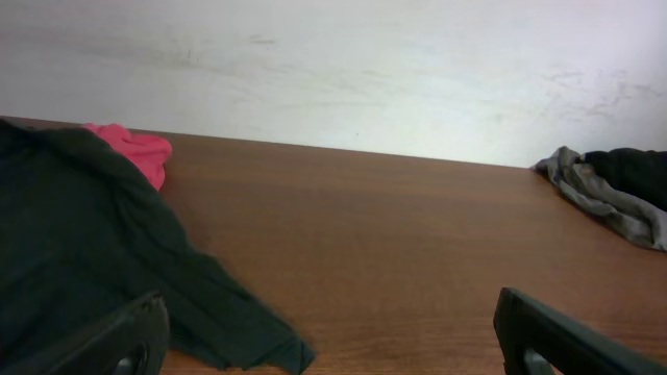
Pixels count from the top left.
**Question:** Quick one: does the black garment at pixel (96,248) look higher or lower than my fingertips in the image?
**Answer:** Higher.

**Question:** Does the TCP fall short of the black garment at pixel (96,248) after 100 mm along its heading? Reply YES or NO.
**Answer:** YES.

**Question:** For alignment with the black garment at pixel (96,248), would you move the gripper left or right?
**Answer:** Left.

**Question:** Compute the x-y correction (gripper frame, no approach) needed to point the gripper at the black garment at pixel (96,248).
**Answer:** Left by 208 mm / down by 104 mm.

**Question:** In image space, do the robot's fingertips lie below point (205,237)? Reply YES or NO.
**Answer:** YES.

